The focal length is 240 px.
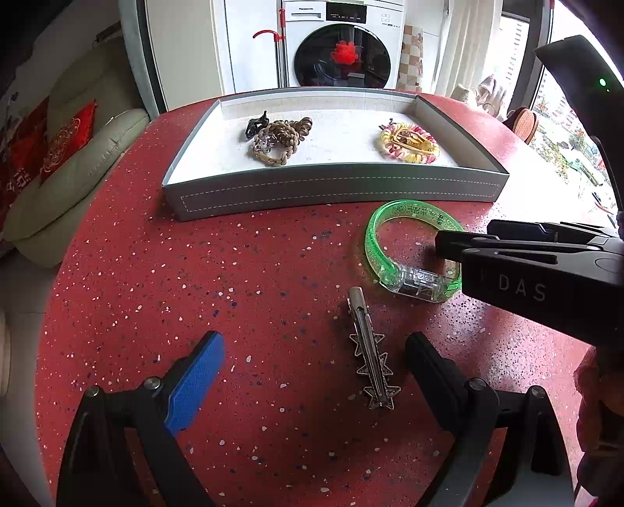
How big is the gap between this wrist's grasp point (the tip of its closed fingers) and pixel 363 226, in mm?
78

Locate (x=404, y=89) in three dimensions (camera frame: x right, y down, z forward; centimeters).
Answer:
(52.0, -102.2, 104.3)

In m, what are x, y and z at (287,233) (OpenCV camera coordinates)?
(-0.018, -0.022, 0.159)

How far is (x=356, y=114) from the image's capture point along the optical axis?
27.3cm

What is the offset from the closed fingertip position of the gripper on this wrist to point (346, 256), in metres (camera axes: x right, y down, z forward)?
(0.020, -0.041, 0.018)

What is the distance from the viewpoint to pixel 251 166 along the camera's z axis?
0.199 m

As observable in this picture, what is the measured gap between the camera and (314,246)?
152mm

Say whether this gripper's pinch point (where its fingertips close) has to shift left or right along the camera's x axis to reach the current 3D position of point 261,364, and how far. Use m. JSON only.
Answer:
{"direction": "left", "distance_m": 0.026}

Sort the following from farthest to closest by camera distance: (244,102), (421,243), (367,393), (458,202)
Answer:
(244,102), (458,202), (421,243), (367,393)

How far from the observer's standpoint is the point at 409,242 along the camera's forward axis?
15.4 cm

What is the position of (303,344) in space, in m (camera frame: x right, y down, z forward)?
(-0.006, 0.040, 0.118)

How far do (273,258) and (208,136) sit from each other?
7.31 inches

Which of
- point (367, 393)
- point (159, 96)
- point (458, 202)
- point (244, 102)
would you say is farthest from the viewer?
point (159, 96)

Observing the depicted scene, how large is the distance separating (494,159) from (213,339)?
27.1cm

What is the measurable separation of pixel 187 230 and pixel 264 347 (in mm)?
109

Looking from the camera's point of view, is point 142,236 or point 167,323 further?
point 142,236

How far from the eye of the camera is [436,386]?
7.2 centimetres

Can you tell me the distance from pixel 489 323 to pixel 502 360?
0.026 m

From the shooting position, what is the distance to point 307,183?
154 mm

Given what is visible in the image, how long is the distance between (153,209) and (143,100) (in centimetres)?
99.8

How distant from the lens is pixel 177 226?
16.5 centimetres

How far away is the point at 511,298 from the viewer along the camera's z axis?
0.206 ft

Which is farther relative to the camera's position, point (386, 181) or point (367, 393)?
point (386, 181)

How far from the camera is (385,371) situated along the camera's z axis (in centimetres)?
10.8

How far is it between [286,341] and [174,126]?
15.38 inches

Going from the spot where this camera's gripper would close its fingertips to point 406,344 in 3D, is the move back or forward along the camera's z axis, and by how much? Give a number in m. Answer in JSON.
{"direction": "back", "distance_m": 0.019}

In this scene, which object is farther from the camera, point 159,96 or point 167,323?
point 159,96
